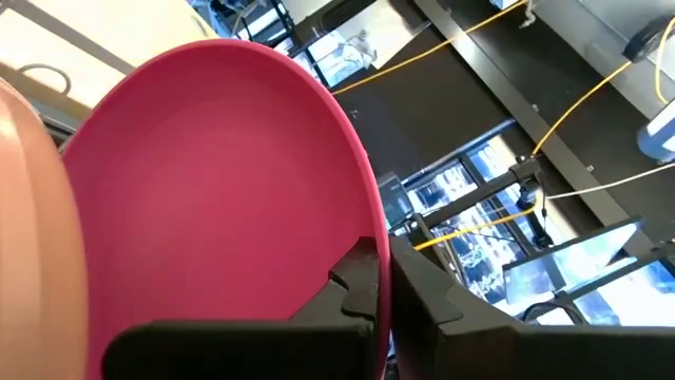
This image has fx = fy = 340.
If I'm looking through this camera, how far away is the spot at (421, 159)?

Around 11.1 ft

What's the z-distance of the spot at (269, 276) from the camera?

Around 0.5 ft

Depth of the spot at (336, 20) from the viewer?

Around 6.7 ft

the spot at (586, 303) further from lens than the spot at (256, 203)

Yes

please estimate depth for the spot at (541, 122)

Around 10.0 ft

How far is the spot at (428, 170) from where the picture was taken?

Around 11.0 ft

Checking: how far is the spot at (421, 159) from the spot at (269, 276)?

Around 11.0 ft

